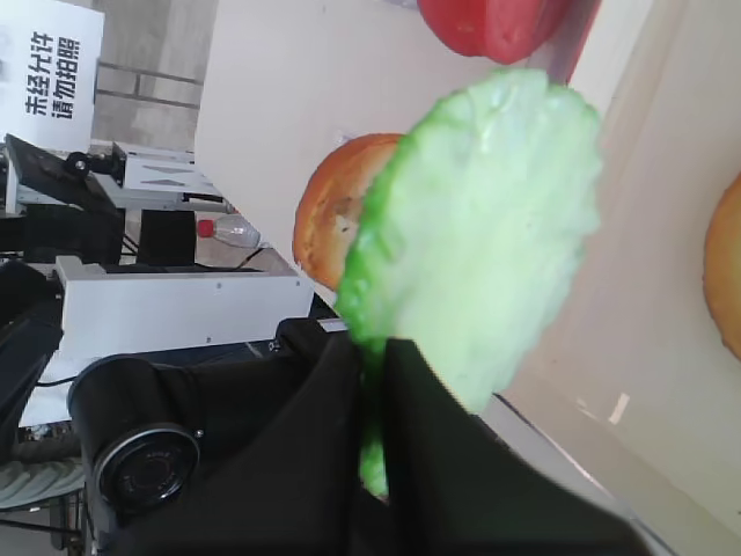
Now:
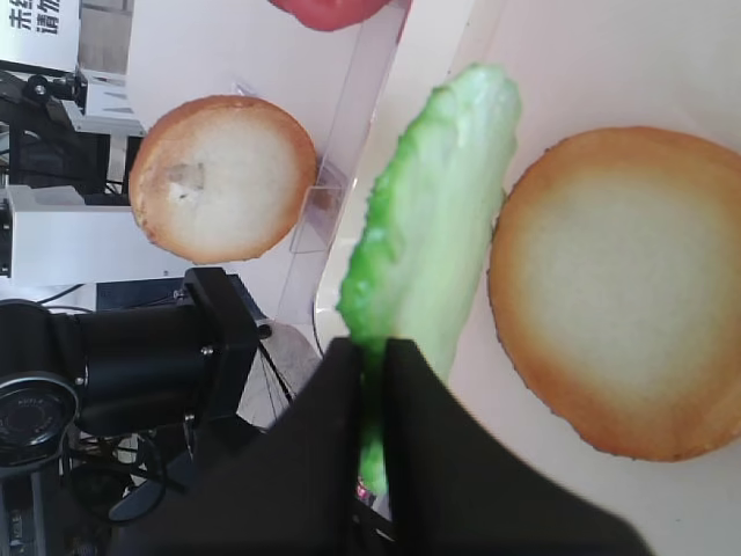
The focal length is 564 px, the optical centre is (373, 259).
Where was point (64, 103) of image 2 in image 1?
[99, 178]
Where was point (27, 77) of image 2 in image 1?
[66, 153]
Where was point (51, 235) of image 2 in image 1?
[101, 304]
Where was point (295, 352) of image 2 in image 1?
hidden
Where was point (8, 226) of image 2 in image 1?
[60, 296]
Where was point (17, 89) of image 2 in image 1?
[58, 165]
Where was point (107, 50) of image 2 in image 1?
[119, 131]
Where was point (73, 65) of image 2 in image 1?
[86, 146]
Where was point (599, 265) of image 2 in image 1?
out of view
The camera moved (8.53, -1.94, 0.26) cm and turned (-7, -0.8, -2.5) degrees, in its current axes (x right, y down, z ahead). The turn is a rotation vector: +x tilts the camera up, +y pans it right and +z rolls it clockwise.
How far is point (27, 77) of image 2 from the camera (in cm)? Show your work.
Match in image 1: (66, 153)
Lens distortion: small
With the camera's turn undone = (66, 153) rotated by (7, 0.8, 2.5) degrees = (73, 67)
Shift in x = 73 - 27 = 46 px
Pixels from centre = 73 - 373 = -300 px
Depth = (focal length * move right - pixels from centre * move ahead) / shift = (564 * 8.53 - (-300) * 0.26) / 46 = (4810.92 - (-78)) / 46 = 4888.92 / 46 = 106.3 cm
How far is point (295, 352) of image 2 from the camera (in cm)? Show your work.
Match in image 1: hidden, so can't triangulate
Estimated depth ~ 184.2 cm
